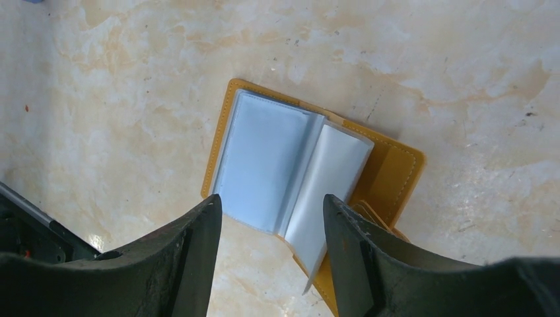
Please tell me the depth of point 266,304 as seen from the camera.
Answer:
approx. 0.239 m
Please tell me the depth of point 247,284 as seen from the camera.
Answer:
approx. 0.243 m
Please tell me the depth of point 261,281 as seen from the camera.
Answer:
approx. 0.238 m
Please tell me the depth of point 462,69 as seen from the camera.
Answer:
approx. 0.165 m
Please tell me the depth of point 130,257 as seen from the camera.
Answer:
approx. 0.070 m
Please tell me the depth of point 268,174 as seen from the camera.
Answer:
approx. 0.205 m
